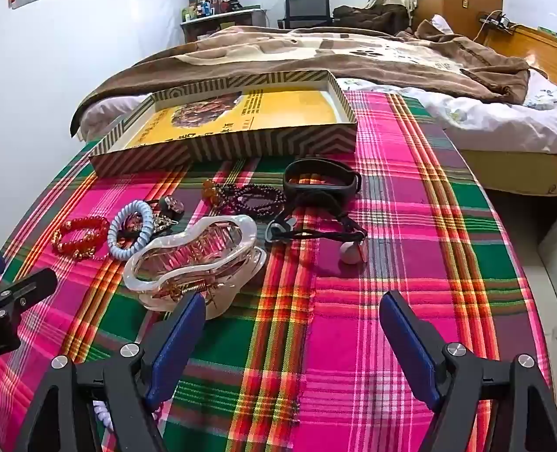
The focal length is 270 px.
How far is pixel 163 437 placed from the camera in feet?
0.343

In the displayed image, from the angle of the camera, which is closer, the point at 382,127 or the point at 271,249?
the point at 271,249

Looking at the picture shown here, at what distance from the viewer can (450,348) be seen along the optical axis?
67mm

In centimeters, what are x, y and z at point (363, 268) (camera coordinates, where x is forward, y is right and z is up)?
(17.3, 5.7, -2.9)

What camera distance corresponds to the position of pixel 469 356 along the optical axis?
2.43 inches

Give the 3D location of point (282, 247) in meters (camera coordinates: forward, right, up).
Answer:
(0.193, 0.002, -0.015)

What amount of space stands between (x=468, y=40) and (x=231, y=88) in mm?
1597

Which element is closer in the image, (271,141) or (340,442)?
(340,442)

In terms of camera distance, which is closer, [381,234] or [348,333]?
[348,333]

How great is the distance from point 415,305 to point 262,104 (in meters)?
0.346

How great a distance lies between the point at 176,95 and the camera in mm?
433

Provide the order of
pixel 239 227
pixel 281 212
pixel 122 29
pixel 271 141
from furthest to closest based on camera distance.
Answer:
pixel 122 29 → pixel 271 141 → pixel 281 212 → pixel 239 227

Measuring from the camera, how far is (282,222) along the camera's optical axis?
198 mm

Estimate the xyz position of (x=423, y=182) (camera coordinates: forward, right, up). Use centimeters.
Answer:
(23.0, 13.9, 4.2)

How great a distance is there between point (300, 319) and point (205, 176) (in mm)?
179

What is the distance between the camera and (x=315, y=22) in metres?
2.045

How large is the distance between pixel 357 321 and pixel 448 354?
0.084m

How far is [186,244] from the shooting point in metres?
0.162

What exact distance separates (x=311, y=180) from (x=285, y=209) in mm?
47

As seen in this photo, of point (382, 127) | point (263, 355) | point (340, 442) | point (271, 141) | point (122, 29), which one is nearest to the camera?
point (340, 442)

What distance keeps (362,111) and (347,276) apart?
279 millimetres

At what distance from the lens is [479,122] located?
0.508 meters

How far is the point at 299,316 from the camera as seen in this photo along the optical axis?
0.154m
